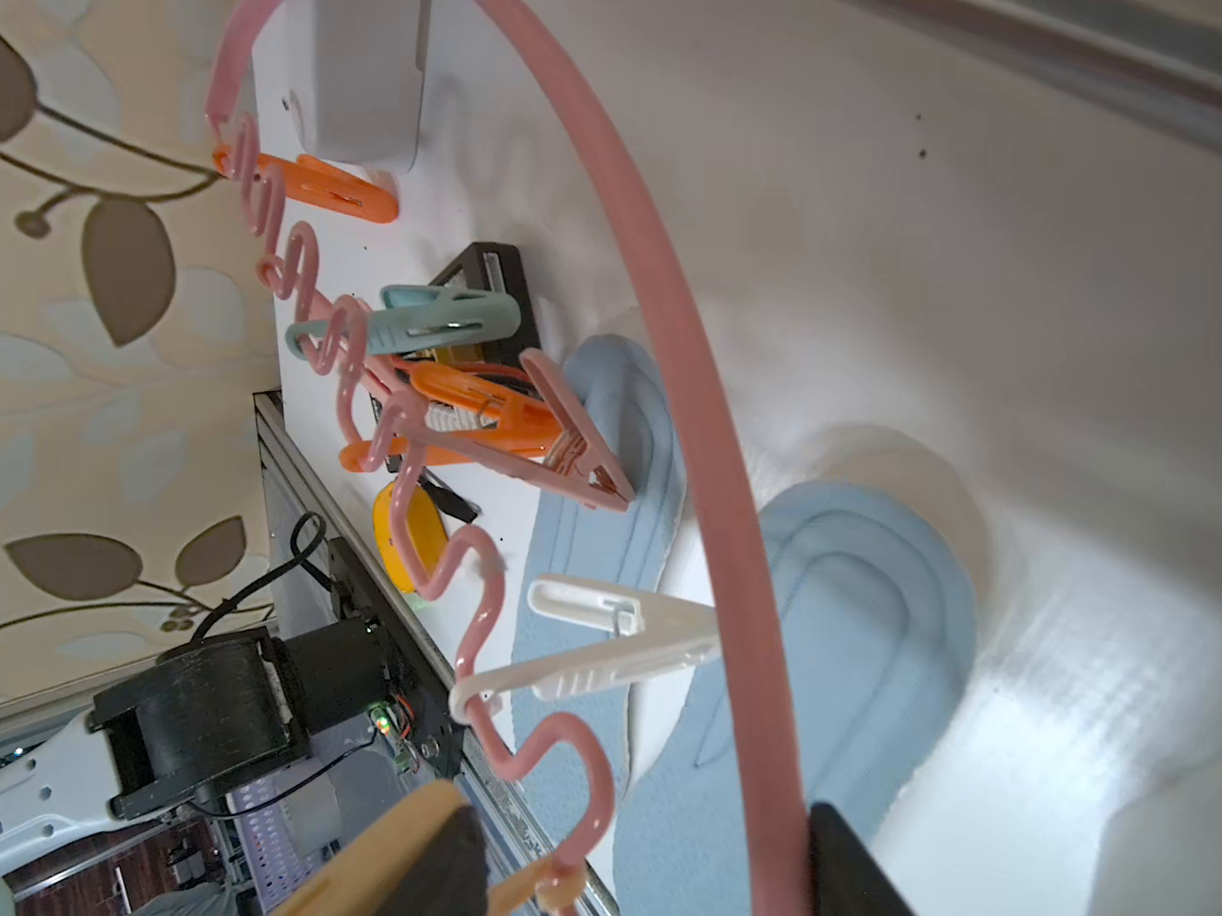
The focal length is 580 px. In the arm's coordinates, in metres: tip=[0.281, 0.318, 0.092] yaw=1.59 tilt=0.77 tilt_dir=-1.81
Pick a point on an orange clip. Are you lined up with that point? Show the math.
Orange clip: at (322, 186)
Going straight down, the gripper lands at: (865, 642)
Gap right in the picture ≈ -0.255 m
Gap up in the picture ≈ 0.133 m
Picture right, in the arm's axes = (cos(yaw), sin(yaw)) = (cos(1.59), sin(1.59)) = (-0.019, 1.000)
Picture up, in the arm's axes = (-sin(yaw), cos(yaw)) = (-1.000, -0.019)
Move = gap right × picture right + gap up × picture up = -0.255 × (-0.019, 1.000) + 0.133 × (-1.000, -0.019) = (-0.128, -0.258) m
Target = tip + move = (0.281, 0.318) + (-0.128, -0.258) = (0.153, 0.060) m
Length of the move = √((-0.128)² + (-0.258)²) = 0.288 m
Lined up (within 0.02 m)? 0.288 ≥ 0.02, so no
